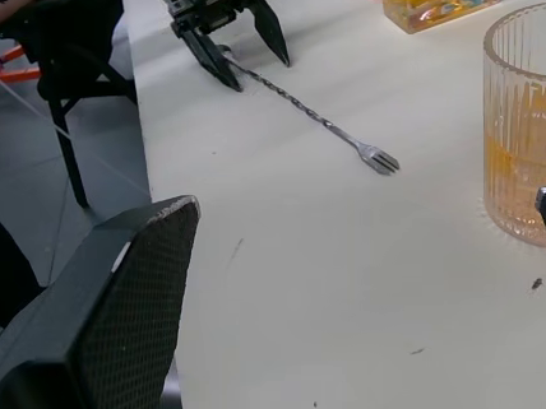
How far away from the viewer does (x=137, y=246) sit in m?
0.075

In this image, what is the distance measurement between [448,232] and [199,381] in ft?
0.463

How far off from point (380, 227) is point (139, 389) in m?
0.209

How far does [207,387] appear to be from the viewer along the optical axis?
0.755ft

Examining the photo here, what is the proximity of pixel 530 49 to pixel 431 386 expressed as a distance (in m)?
0.159

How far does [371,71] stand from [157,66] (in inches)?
8.18

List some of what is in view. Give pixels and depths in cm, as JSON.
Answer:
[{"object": "spoon", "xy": [309, 114], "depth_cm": 36.0}]

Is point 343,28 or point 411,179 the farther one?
point 343,28

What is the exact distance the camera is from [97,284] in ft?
0.222

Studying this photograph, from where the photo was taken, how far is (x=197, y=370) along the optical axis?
0.237m

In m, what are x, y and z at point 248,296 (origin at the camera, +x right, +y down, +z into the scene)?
(-0.012, 0.046, 0.260)

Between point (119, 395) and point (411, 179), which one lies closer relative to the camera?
point (119, 395)

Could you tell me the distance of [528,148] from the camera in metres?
0.197

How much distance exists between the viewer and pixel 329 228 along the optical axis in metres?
0.278

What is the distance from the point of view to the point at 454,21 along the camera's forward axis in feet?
1.331

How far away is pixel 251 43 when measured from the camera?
1.524ft

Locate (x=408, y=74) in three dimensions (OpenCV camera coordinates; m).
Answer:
(0.103, -0.099, 0.366)

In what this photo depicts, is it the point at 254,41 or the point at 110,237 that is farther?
the point at 254,41
